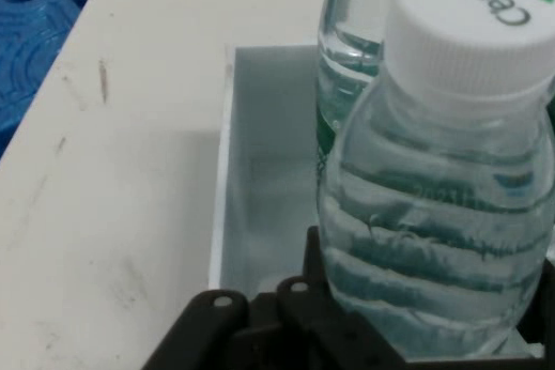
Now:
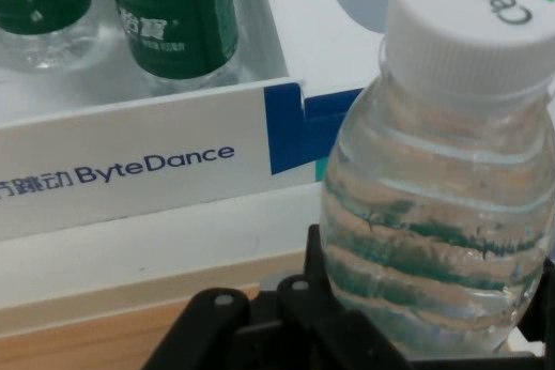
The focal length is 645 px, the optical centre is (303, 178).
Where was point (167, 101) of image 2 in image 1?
out of view
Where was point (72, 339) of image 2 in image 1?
out of view
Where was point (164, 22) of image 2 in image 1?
out of view
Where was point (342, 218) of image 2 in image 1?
moved
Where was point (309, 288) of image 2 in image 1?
on the gripper
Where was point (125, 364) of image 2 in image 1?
out of view
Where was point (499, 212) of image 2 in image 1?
moved
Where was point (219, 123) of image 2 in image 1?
out of view
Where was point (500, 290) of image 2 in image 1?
moved
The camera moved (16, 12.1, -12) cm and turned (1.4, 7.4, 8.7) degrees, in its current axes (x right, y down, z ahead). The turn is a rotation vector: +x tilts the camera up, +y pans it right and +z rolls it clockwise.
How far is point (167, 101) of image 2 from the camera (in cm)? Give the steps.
Same point in image 1: out of view, so can't triangulate
Depth ≈ 28.2 cm
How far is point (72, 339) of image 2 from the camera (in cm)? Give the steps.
Same point in image 1: out of view, so can't triangulate
Depth ≈ 29.0 cm
